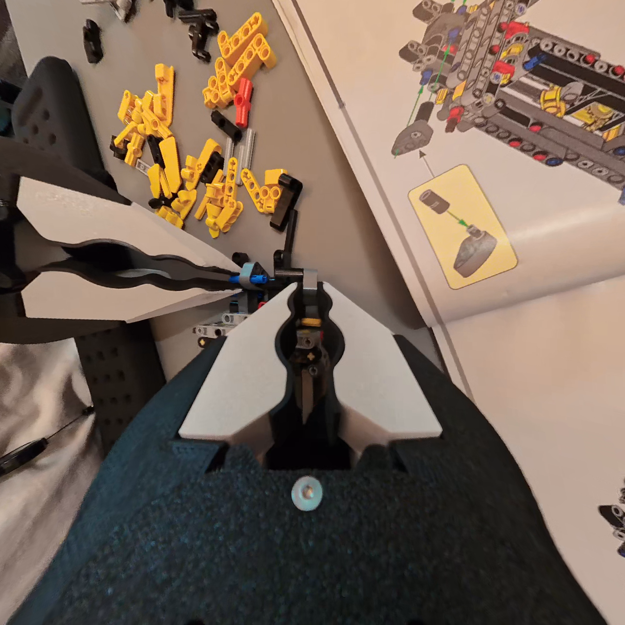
Query: What distance is the point at (192, 390) from the camera at, in mm?
Result: Roughly 75 mm
Query: Please report the distance between the lens and the point at (160, 347). I need it in mm.
Result: Roughly 239 mm
Query: how far the point at (275, 426) from the point at (160, 347)
I need it in mm.
Result: Roughly 212 mm
Query: What's the z-distance of the point at (571, 535) from the camera, in mm?
Result: Roughly 121 mm
Query: Tell me the distance between the camera and the point at (429, 554). I need it in mm.
Result: Roughly 42 mm
Query: Camera-to-point at (149, 100) range, in mm?
Result: Roughly 193 mm
Query: Can you measure the point at (149, 100) to the point at (571, 535), in mm?
Result: Roughly 360 mm
Query: What depth does the camera see the point at (228, 398) at, in mm?
Result: Roughly 72 mm
